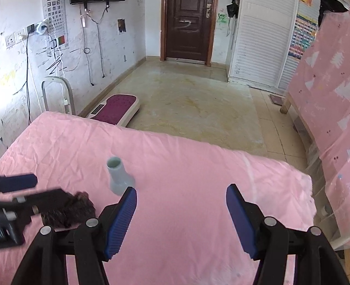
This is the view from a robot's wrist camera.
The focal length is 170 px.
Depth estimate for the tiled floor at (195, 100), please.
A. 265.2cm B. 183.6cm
B.
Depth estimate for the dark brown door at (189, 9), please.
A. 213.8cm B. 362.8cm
A.
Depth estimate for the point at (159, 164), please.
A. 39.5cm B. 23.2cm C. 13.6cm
B.
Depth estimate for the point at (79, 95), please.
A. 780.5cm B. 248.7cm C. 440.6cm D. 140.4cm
D.
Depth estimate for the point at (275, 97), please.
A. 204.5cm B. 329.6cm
A.
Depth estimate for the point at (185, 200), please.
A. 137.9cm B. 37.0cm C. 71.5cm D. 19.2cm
D.
